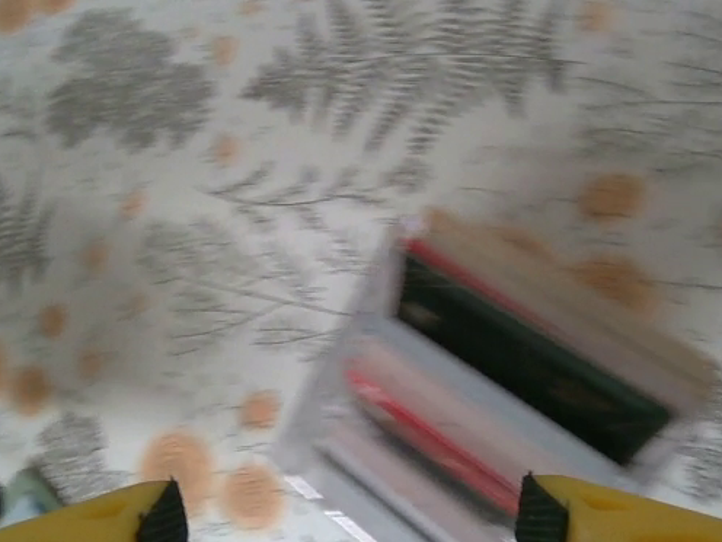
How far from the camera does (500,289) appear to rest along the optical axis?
0.533ft

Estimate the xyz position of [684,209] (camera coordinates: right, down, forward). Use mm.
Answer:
(123, -23, 218)

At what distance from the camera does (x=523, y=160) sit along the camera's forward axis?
0.795ft

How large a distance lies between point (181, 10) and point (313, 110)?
0.370 ft

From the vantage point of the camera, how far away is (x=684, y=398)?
0.481ft

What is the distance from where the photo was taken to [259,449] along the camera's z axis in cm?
25.3

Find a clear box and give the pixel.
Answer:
(315, 452)

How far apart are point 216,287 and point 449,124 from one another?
0.134 metres

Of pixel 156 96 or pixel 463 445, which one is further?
pixel 156 96

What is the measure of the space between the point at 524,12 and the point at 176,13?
0.632ft

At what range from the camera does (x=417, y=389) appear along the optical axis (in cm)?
16.8

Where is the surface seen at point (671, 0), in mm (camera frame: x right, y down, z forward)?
(127, -110, 236)

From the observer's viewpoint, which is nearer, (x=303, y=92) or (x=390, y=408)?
(x=390, y=408)

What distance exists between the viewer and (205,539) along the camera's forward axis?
0.253 m

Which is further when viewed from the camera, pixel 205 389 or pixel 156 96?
pixel 156 96

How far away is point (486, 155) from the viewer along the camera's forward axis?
0.248m

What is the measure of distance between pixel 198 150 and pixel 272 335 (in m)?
0.109

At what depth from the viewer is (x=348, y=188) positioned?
0.873ft
